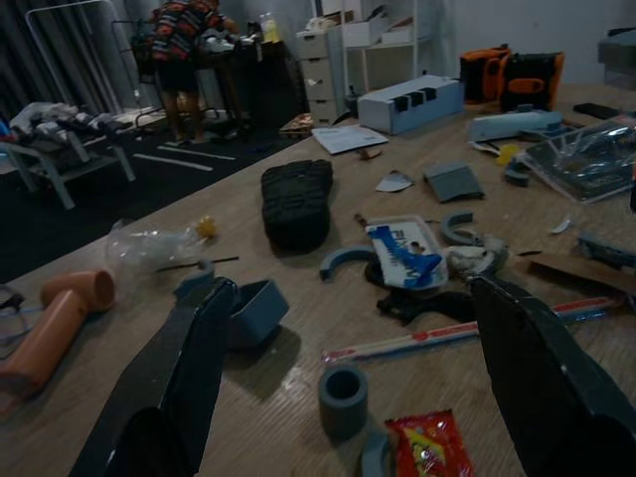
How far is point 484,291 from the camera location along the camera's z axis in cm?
10.1

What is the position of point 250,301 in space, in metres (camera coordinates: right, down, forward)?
(-0.052, 0.047, 0.290)

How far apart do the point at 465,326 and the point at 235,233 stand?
0.28m

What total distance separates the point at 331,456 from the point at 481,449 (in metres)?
0.08

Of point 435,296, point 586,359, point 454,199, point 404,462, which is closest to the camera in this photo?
point 586,359

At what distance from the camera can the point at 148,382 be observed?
0.225 feet

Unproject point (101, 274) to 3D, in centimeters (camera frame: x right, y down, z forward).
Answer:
(-21.0, 3.7, 38.0)

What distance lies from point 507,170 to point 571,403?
1.513 ft

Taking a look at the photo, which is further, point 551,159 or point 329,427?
point 551,159

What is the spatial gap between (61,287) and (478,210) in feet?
1.36

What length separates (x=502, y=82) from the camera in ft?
2.23

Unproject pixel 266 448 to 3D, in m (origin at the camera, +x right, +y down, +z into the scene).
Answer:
(-0.032, 0.121, 0.227)

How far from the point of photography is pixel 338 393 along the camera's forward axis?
0.24m

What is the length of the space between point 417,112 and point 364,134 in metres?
0.10

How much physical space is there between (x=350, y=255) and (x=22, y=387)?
28.0cm

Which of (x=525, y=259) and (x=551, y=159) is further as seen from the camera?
(x=551, y=159)

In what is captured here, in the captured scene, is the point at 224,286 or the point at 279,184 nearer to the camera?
the point at 224,286

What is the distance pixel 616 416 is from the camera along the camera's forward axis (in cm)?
6.3

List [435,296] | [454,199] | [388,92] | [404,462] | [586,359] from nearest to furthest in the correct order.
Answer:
1. [586,359]
2. [404,462]
3. [435,296]
4. [454,199]
5. [388,92]

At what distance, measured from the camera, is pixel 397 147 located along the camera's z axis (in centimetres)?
63.7

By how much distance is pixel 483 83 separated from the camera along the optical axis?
2.422ft

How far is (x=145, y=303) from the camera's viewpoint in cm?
37.5

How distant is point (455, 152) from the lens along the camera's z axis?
1.854 feet
